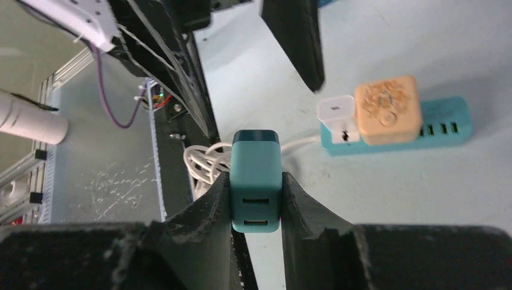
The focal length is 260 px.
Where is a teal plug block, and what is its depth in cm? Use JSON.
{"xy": [256, 170], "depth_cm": 12.5}
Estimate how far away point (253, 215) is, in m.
0.129
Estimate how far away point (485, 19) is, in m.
0.320
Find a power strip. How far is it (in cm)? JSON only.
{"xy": [447, 130], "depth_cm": 27.9}
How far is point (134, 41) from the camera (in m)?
0.157
